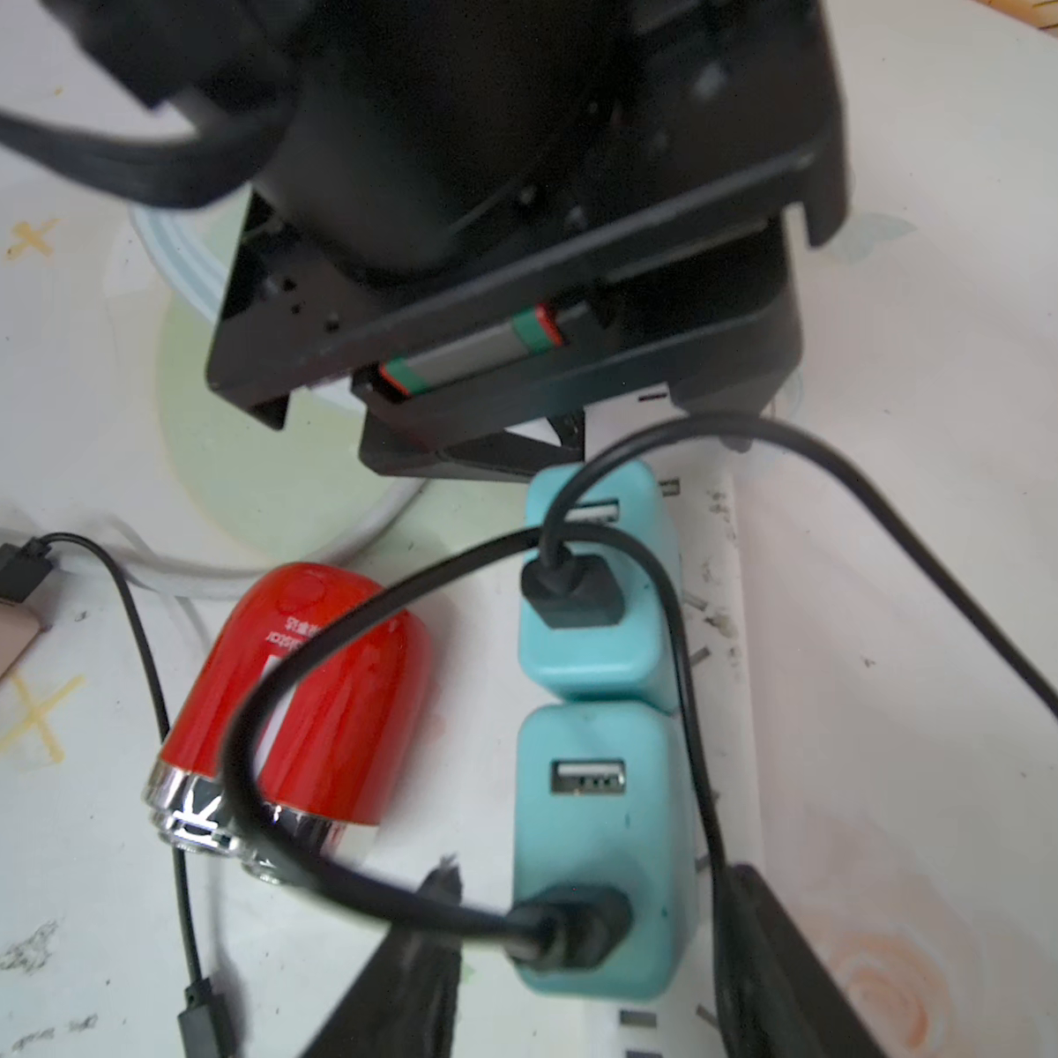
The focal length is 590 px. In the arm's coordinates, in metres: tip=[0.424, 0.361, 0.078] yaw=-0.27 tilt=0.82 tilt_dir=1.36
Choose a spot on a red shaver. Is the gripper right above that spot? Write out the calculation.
Red shaver: at (338, 733)
Going straight down, the gripper lands at: (593, 891)
Error right in the picture ≈ -0.065 m
Error up in the picture ≈ 0.026 m
Picture right, in the arm's axes = (cos(yaw), sin(yaw)) = (cos(-0.27), sin(-0.27)) = (0.964, -0.267)
Picture up, in the arm's axes = (-sin(yaw), cos(yaw)) = (0.267, 0.964)
Move = error right * picture right + error up * picture up = -0.065 * (0.964, -0.267) + 0.026 * (0.267, 0.964) = (-0.056, 0.042) m
New position = tip + move = (0.424, 0.361) + (-0.056, 0.042) = (0.368, 0.403) m
Distance to move = sqrt((-0.056)^2 + 0.042^2) = 0.070 m
Lined up (within 0.02 m)? 0.070 >= 0.02, so no
